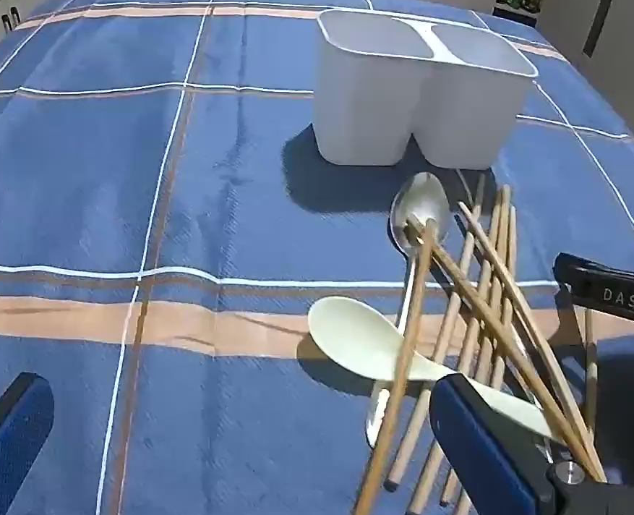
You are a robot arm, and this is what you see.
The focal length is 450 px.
Give the depth of the spot at pixel (375,127) relative to the camera.
(a) 13 centimeters
(b) 3 centimeters
(c) 6 centimeters
(d) 28 centimeters
-> (d) 28 centimeters
Give the depth of the spot at pixel (519,21) relative to the camera.
(a) 213 centimeters
(b) 125 centimeters
-> (a) 213 centimeters
Give the depth of the spot at pixel (311,370) relative to the camera.
(a) 11 centimeters
(b) 3 centimeters
(c) 21 centimeters
(d) 6 centimeters
-> (c) 21 centimeters
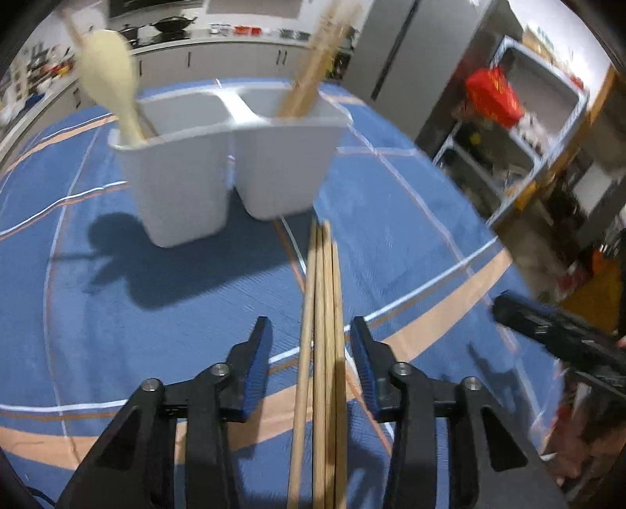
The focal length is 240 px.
Give the depth of the spot at pixel (493,128) relative to the camera.
(a) 56 centimeters
(b) 107 centimeters
-> (b) 107 centimeters
Give the depth of the spot at pixel (252,371) relative to the camera.
(a) 8 centimeters
(b) 13 centimeters
-> (a) 8 centimeters
Give the depth of the spot at pixel (384,441) relative to the camera.
(a) 7 centimeters
(b) 12 centimeters
-> (b) 12 centimeters
